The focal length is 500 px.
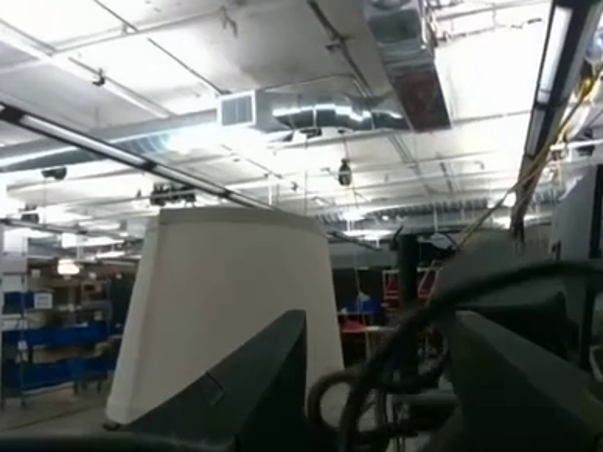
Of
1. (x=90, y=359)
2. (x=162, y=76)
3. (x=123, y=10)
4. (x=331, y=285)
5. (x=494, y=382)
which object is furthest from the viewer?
(x=90, y=359)

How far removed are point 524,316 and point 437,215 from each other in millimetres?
6011

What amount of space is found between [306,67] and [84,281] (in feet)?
11.287

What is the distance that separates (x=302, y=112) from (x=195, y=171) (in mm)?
1756

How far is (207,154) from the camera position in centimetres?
559.0

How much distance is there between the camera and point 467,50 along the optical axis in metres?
3.819

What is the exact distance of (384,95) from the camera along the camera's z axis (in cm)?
463.6

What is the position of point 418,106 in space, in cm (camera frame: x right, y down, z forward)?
(96.8, -98.1, 411.3)

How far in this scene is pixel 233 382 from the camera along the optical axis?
0.236 ft

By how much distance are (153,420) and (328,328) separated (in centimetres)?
48.7

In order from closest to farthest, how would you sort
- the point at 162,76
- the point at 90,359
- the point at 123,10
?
the point at 123,10, the point at 162,76, the point at 90,359

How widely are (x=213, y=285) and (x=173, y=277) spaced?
0.043 metres

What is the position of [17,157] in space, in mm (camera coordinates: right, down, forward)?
(-2843, -684, 5262)

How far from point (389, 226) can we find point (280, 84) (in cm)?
225.4

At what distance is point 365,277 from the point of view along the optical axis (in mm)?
5519

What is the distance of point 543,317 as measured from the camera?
203 mm

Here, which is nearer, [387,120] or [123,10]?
[123,10]

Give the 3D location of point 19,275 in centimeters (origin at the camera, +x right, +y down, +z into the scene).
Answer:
(-290.0, 51.7, 535.1)

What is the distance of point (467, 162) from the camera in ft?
18.966

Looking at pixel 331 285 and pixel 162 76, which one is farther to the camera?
pixel 162 76

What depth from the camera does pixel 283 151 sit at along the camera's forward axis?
565.4 cm

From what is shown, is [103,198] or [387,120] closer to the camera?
[387,120]

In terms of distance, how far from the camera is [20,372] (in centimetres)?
488.3
